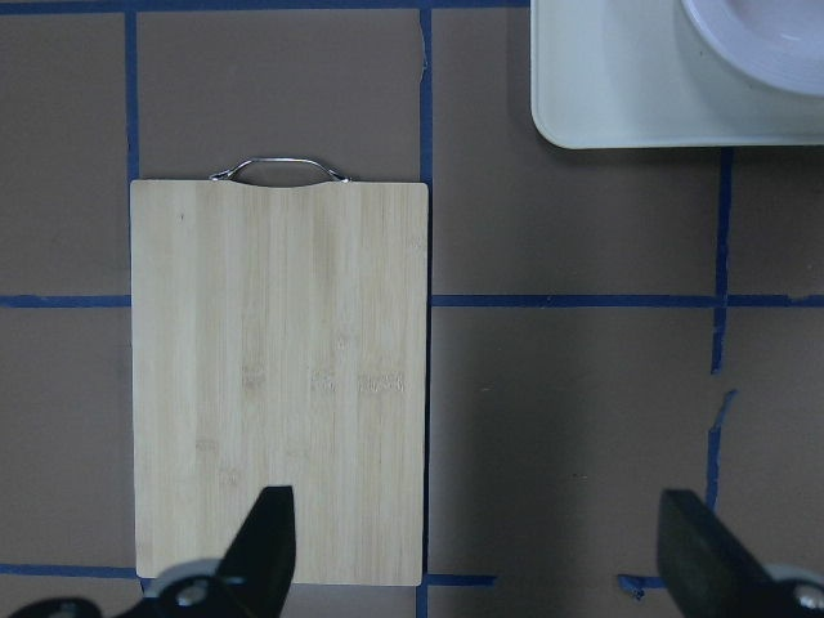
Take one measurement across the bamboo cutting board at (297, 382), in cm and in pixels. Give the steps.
Actual size ≈ 24.2 cm
Opposite edges: (133, 382), (424, 382)
Size in the image = 424 − 133 = 291 px
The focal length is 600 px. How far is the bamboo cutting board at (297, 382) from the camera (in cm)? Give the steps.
Depth = focal length × actual size / size in the image = 600 × 24.2 / 291 = 49.9 cm
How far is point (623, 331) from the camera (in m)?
0.487
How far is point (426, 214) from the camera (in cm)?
47.9
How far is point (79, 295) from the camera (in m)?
0.502
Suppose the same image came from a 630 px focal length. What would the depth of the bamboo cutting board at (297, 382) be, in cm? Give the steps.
Depth = focal length × actual size / size in the image = 630 × 24.2 / 291 = 52.4 cm
